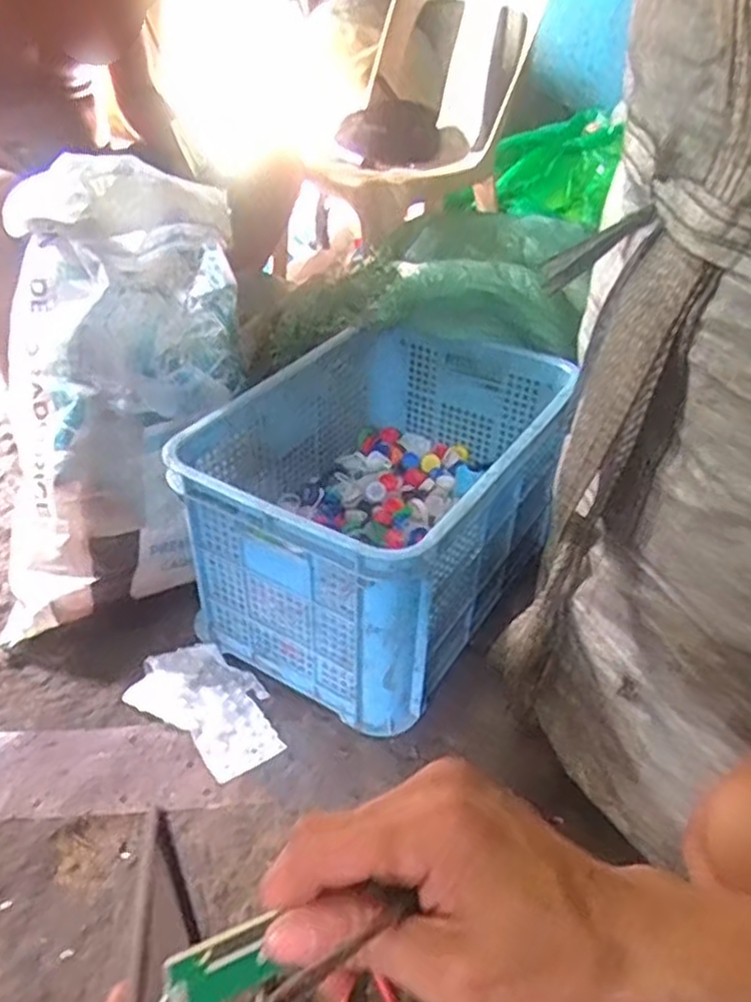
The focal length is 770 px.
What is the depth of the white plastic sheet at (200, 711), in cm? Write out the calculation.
Opposite edges: (149, 657), (270, 760)
Real size ≈ 20.1 cm
Size in pixels = √((270 − 149)² + (760 − 657)²) = 159 px
Depth = focal length × real size ÷ size in pixels = 770 × 20.1 ÷ 159 = 97.3 cm
